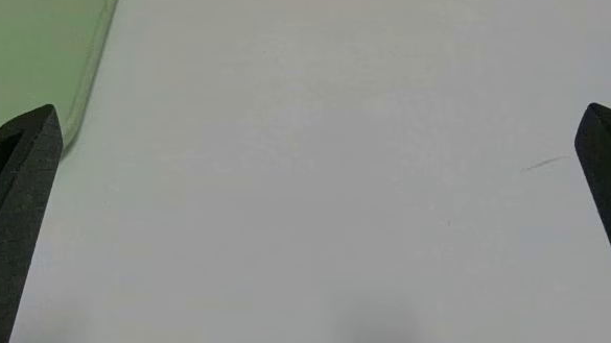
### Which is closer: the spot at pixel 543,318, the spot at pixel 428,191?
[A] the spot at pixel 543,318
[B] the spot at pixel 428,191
[A]

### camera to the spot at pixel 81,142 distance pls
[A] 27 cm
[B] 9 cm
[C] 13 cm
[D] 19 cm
[A]

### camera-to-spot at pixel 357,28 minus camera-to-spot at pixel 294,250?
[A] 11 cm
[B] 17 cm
[A]

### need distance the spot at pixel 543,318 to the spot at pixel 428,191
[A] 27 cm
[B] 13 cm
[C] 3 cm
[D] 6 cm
[D]

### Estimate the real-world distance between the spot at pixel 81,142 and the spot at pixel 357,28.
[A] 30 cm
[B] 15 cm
[B]

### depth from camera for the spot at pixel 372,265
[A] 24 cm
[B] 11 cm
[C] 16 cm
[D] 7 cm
[A]

